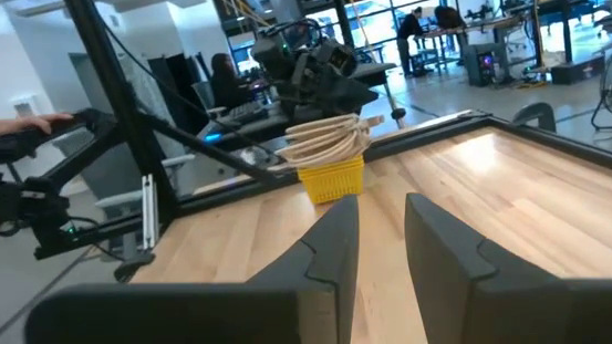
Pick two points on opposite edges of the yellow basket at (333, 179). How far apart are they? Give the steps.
Actual size ~ 10.3 cm
Edges: (304, 187), (362, 174)
Size in pixels = sqrt((362 - 304)**2 + (187 - 174)**2) = 59 px
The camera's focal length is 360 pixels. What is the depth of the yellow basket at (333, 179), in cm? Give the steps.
Depth = focal length * actual size / size in pixels = 360 * 10.3 / 59 = 62.8 cm
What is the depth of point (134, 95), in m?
0.705
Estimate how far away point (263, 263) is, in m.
0.505
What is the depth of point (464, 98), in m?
4.753
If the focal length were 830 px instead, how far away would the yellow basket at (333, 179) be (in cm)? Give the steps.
Depth = focal length * actual size / size in pixels = 830 * 10.3 / 59 = 144.9 cm
